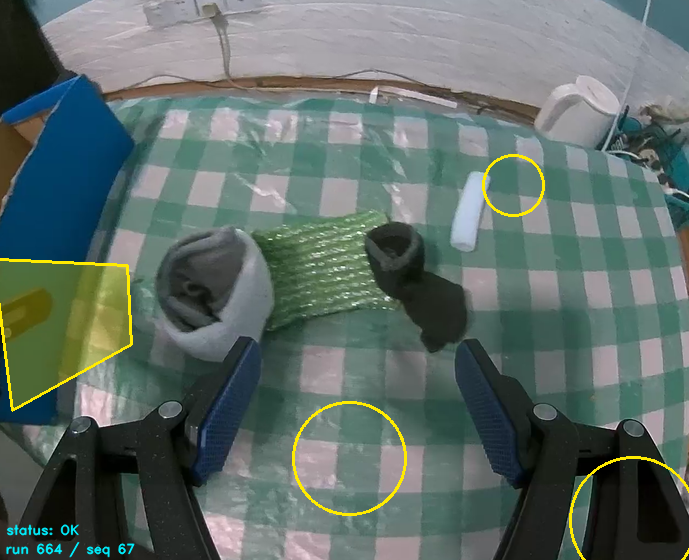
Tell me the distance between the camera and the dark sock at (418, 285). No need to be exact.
22 cm

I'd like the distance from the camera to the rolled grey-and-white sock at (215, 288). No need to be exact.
19 cm

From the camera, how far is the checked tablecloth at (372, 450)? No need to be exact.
21 cm

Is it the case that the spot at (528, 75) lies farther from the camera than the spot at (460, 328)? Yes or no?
yes

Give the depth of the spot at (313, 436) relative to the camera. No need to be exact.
22 cm

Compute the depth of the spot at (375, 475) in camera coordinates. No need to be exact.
20 cm

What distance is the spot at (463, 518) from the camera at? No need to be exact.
18 cm

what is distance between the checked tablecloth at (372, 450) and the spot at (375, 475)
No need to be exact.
2 cm

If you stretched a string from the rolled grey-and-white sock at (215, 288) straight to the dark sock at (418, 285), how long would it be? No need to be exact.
13 cm

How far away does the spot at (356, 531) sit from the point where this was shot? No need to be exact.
18 cm

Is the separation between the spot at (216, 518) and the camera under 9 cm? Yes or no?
no

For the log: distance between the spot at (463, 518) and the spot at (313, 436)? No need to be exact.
12 cm

